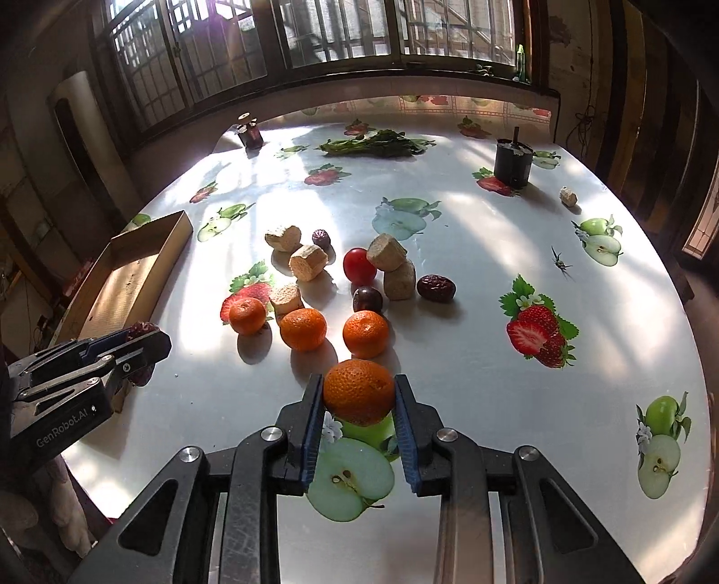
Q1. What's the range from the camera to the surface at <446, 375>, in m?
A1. around 0.185 m

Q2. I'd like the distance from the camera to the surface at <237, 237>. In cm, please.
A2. around 32.7 cm

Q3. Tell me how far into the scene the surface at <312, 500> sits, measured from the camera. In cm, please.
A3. around 14.4 cm

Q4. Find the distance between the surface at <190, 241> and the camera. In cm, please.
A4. around 35.1 cm

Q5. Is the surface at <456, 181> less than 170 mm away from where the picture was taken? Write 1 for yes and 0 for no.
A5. 0

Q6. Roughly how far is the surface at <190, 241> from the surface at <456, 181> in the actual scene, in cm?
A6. around 40.1 cm

